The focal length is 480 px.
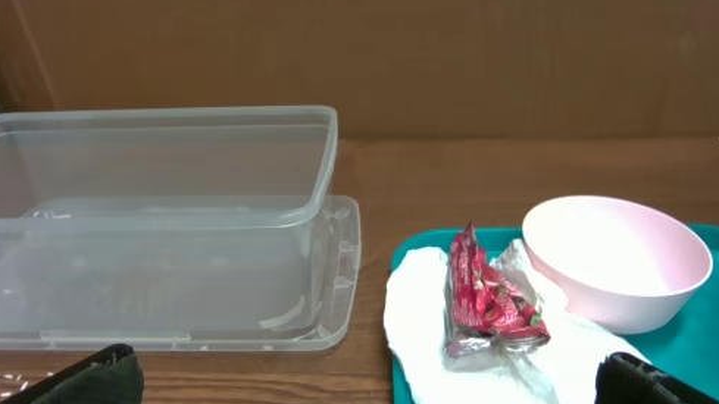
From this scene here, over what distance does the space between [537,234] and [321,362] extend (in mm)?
181

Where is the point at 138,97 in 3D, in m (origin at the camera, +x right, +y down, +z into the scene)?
(-0.287, -0.136, 0.628)

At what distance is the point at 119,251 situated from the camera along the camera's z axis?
0.953 ft

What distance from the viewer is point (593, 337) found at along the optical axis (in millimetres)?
287

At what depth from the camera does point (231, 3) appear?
55.4 centimetres

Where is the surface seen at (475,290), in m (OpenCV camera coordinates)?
(0.080, 0.061, 0.326)

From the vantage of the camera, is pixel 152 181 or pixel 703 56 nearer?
pixel 152 181

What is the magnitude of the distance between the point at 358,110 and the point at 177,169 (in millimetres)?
242

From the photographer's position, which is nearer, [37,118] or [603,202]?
[603,202]

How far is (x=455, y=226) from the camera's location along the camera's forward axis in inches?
17.25

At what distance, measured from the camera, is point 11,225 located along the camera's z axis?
0.924 feet

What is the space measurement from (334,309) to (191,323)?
9.8 cm

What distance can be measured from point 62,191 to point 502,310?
0.439m

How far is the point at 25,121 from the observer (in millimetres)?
435

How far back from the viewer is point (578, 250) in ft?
1.211

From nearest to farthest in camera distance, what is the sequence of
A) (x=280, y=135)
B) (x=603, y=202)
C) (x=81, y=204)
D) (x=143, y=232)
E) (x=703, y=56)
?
(x=143, y=232)
(x=603, y=202)
(x=280, y=135)
(x=81, y=204)
(x=703, y=56)

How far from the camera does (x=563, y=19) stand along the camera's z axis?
529 mm

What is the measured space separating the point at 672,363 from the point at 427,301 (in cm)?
15.6

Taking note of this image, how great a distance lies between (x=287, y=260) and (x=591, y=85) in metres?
0.460

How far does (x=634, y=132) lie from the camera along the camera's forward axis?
594mm

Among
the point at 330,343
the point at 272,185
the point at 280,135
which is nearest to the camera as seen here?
the point at 330,343

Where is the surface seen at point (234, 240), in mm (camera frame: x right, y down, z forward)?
(-72, 22, 277)

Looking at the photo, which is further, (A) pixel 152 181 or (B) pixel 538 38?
(B) pixel 538 38
